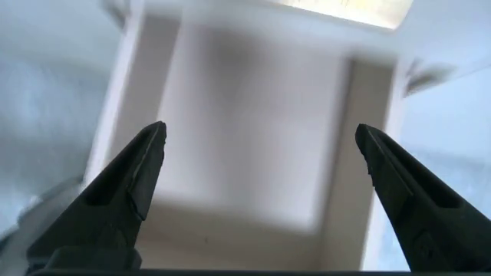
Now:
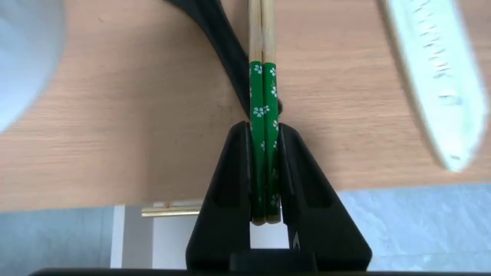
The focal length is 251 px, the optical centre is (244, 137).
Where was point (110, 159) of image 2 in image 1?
out of view
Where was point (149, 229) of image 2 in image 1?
[157, 96]
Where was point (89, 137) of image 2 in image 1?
out of view
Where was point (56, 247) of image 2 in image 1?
[49, 119]
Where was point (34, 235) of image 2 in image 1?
[28, 102]
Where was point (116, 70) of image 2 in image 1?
out of view
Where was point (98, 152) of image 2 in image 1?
out of view
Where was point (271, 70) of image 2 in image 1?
out of view
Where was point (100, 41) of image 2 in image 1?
out of view
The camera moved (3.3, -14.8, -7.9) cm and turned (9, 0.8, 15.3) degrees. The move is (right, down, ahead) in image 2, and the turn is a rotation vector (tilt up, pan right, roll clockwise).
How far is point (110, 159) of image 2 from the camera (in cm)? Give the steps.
Same point in image 1: out of view, so can't triangulate
Depth ≈ 16.8 cm
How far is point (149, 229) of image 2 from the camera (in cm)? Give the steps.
Same point in image 1: (157, 96)
Lens distortion: small
With the camera's turn undone = (157, 96) rotated by (-9, -0.8, -15.3) degrees = (151, 160)
Disparity in y = 160 − 229 = -69 px
Pixels from centre = 160 − 137 = 23 px
Depth = (focal length × move down − pixels from centre × move ahead) ÷ disparity = (251 × (-14.8) − 23 × (-7.9)) ÷ (-69) = (-3714.8 − (-181.7)) ÷ (-69) = -3533.1 ÷ (-69) = 51.2 cm
